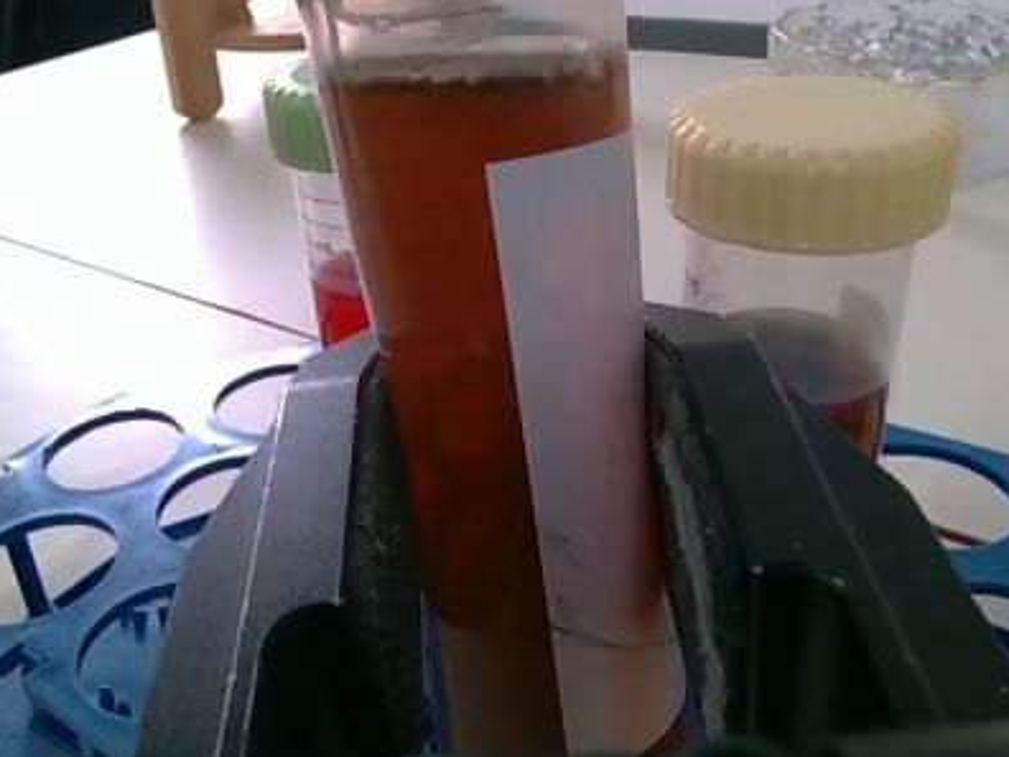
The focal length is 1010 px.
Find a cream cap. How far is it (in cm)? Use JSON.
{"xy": [788, 166], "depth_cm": 11.1}
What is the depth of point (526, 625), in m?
0.090
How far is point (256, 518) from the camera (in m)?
0.070
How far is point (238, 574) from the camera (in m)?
0.066
